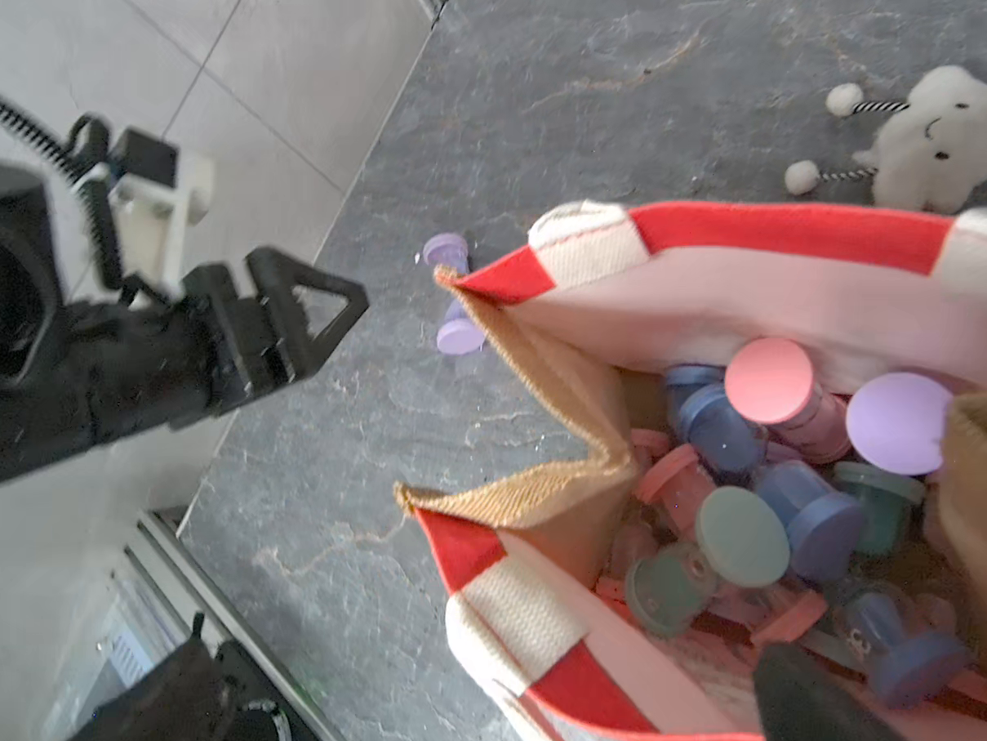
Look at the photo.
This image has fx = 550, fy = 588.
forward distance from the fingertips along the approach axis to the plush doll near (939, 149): 29 cm.
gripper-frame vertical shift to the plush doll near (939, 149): Up by 4 cm.
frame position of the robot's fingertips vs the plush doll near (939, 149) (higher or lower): Lower.
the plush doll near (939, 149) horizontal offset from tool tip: Right by 27 cm.
